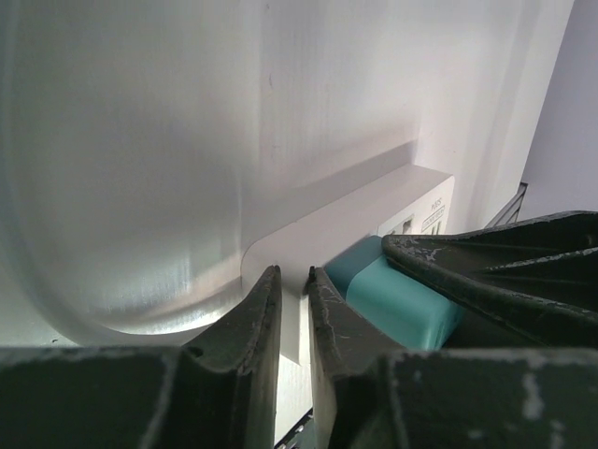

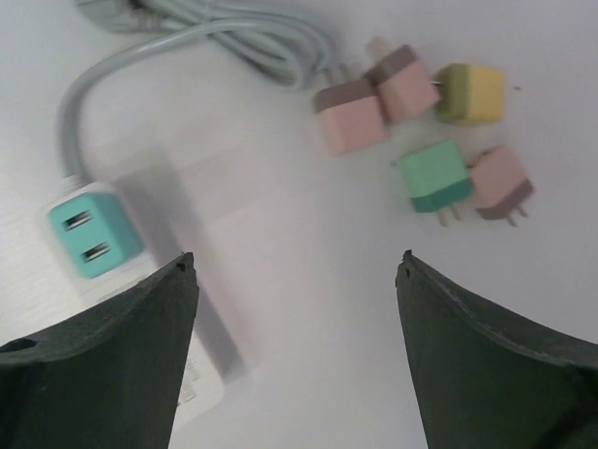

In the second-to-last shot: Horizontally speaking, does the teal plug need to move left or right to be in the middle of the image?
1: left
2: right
1
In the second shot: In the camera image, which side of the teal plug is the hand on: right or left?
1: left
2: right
2
